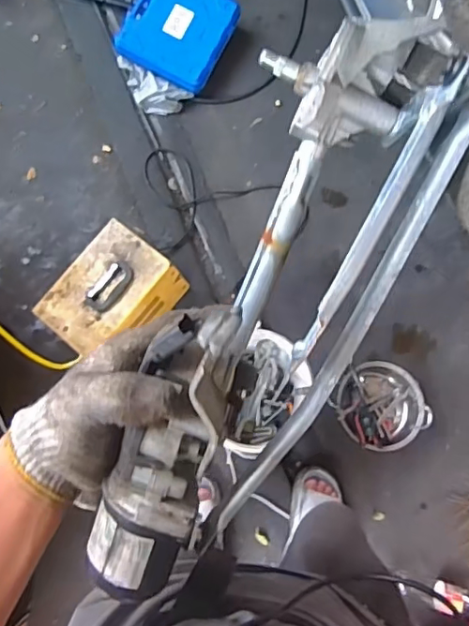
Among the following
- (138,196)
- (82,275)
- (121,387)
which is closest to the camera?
(121,387)

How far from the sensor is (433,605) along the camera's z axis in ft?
4.558

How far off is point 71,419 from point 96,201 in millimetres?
1384

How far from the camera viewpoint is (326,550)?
28.98 inches

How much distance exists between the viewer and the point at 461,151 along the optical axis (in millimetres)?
294

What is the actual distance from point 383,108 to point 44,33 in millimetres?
1738

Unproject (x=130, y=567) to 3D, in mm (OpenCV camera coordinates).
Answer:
(-66, 161, 356)

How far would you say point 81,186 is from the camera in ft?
5.327

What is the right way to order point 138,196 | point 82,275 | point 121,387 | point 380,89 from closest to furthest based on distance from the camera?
point 121,387, point 380,89, point 82,275, point 138,196

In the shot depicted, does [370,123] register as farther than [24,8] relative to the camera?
No

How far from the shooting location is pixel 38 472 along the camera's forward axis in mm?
358

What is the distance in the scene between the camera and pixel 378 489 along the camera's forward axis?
56.52 inches

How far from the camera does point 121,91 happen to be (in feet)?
5.395

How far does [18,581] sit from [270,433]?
3.631 ft

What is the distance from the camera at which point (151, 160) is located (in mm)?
1627

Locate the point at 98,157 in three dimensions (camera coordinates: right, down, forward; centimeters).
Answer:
(-41.6, -47.7, 164.5)

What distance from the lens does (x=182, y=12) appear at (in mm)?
1583

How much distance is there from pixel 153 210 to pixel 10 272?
452mm

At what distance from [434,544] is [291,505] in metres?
0.373

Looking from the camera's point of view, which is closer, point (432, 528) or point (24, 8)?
point (432, 528)

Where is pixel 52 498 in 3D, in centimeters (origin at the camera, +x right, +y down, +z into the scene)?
(-12.1, 12.2, 36.7)

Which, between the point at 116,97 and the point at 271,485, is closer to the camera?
the point at 271,485

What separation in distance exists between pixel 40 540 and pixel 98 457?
0.069 meters
